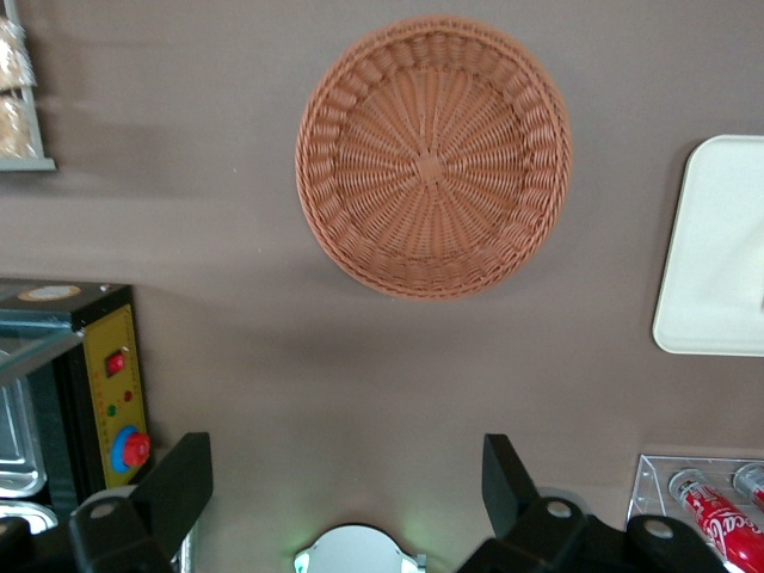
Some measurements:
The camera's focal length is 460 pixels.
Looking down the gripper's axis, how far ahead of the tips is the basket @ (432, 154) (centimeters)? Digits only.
39.3
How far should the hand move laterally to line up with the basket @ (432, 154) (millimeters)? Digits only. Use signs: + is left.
-68
